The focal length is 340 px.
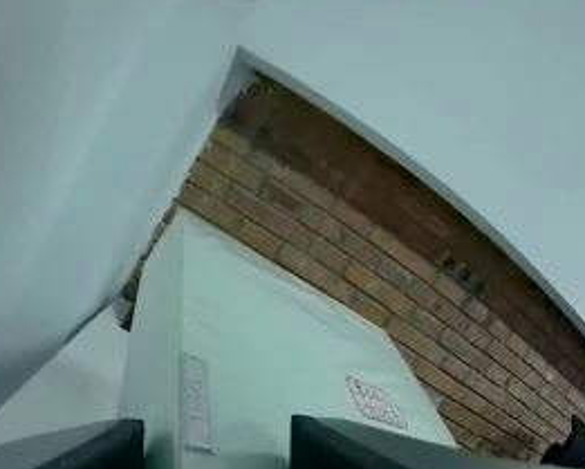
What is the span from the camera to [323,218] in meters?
0.92

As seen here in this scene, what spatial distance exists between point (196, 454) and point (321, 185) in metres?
0.85

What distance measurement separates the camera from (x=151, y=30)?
59.2cm

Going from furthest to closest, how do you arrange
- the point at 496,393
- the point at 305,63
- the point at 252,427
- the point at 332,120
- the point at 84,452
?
the point at 496,393 > the point at 332,120 > the point at 305,63 > the point at 252,427 > the point at 84,452

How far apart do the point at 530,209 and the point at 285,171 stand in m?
0.65

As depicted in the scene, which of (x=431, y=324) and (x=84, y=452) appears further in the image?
(x=431, y=324)

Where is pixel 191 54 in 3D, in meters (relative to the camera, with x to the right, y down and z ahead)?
(-0.189, -0.364, 0.616)

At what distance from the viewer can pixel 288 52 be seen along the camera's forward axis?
0.69 m

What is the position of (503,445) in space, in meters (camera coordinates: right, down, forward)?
(0.886, 0.816, 1.156)

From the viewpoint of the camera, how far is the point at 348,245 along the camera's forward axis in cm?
94.0

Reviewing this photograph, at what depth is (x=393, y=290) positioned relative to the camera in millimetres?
979

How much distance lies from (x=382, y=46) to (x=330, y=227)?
463 mm

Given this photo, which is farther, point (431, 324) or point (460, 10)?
point (431, 324)

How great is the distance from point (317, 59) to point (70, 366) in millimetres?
797

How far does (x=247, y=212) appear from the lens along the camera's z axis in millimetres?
883

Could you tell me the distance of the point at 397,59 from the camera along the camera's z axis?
72.9 centimetres

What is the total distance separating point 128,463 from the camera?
0.07 m

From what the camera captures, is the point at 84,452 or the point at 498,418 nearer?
the point at 84,452

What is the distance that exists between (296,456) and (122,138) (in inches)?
26.42

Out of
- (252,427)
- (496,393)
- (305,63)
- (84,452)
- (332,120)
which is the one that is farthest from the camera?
(496,393)

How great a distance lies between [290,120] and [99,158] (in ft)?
1.60

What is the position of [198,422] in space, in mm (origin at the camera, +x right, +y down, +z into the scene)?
(-28, 60, 95)

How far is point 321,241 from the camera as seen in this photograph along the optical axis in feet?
3.04
